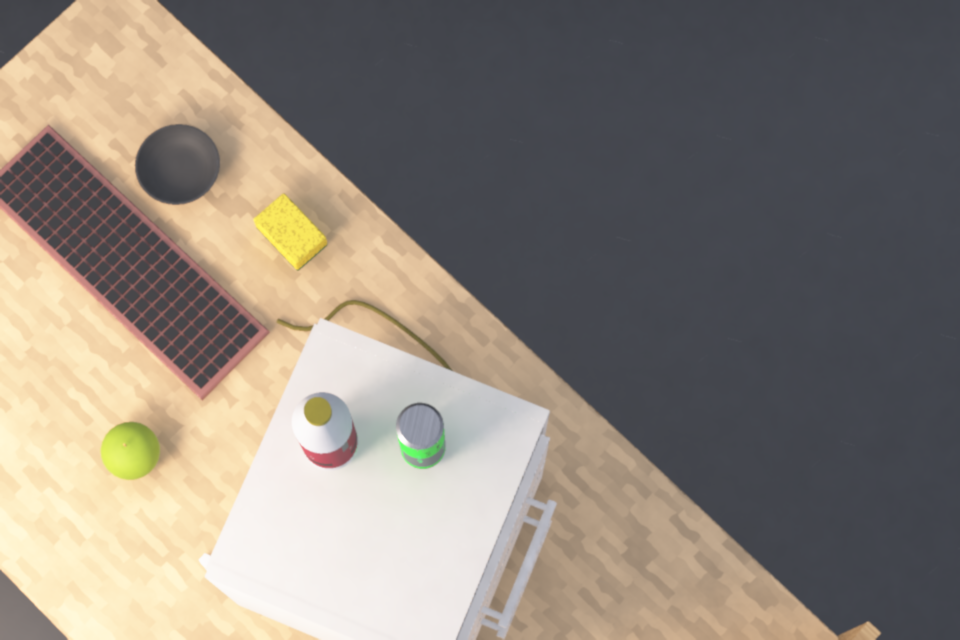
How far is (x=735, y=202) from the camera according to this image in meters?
3.56

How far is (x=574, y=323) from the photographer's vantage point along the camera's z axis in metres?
3.50

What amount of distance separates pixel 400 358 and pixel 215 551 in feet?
1.02

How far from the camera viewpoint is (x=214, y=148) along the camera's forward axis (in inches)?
103.12

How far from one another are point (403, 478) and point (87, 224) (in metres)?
0.68

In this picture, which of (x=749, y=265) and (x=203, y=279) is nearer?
(x=203, y=279)

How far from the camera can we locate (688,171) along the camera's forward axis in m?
3.58

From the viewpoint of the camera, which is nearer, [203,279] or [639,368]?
[203,279]

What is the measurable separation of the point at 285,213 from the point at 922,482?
142.9cm

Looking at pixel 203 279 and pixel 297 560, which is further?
pixel 203 279

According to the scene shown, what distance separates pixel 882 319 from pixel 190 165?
4.768 ft

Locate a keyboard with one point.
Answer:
(127, 263)

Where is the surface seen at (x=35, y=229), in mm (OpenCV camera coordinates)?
(-610, -124, 2602)

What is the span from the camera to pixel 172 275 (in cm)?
258.6

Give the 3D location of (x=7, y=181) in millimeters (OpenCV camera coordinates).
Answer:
(-653, -191, 2619)

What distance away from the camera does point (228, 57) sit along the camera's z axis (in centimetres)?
362.9

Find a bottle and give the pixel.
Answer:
[325,431]

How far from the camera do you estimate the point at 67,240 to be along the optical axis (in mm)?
2598

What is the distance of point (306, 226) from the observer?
2.58 meters
